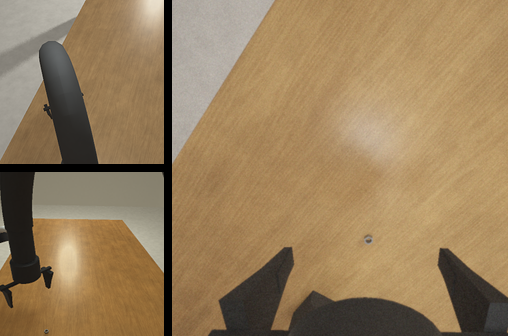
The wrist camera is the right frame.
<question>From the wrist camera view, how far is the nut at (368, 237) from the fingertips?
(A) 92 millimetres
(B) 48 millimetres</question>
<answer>(A)</answer>
